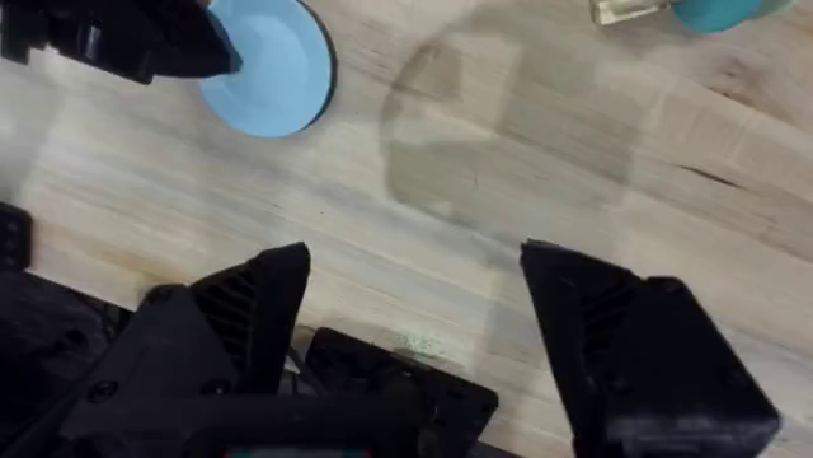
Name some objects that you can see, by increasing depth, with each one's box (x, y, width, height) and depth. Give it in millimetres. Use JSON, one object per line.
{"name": "teal object", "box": [199, 0, 136, 137], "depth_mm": 376}
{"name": "black metal bracket", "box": [0, 202, 33, 70], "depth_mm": 445}
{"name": "black metal bracket", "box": [306, 328, 192, 130], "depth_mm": 482}

